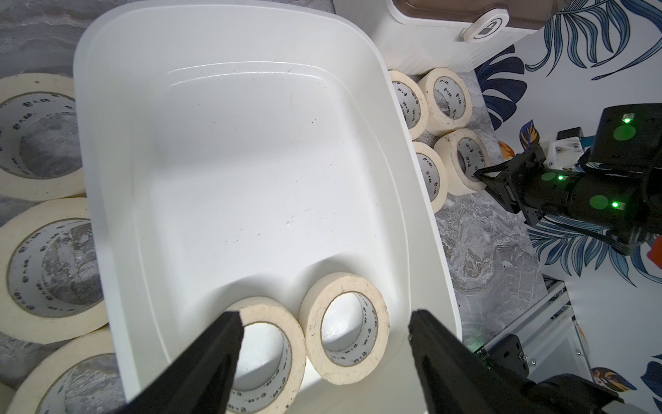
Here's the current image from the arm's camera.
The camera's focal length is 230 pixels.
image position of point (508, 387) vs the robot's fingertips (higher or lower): Lower
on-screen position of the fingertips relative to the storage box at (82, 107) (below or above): Below
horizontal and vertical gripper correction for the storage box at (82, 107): Left: 7.7 inches; up: 2.5 inches
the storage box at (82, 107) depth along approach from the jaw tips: 5.2 inches
